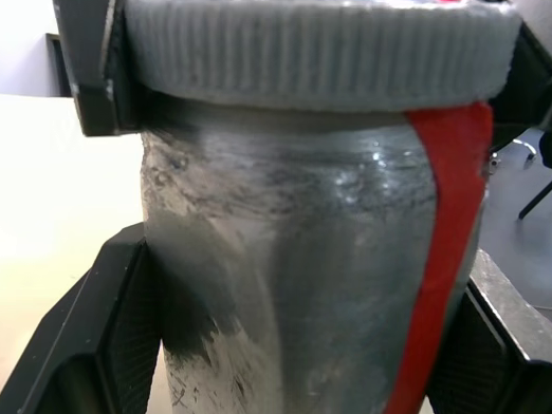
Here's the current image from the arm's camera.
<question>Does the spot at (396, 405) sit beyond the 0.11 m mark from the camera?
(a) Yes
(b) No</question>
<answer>b</answer>
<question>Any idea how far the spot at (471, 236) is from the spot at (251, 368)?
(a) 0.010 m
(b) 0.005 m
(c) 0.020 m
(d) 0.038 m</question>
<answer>d</answer>
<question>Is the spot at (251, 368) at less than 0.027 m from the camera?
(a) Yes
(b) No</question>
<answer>b</answer>
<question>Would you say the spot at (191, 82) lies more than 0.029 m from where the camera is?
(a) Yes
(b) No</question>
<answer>a</answer>
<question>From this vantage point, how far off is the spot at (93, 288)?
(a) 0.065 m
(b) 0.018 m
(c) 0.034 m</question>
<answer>a</answer>
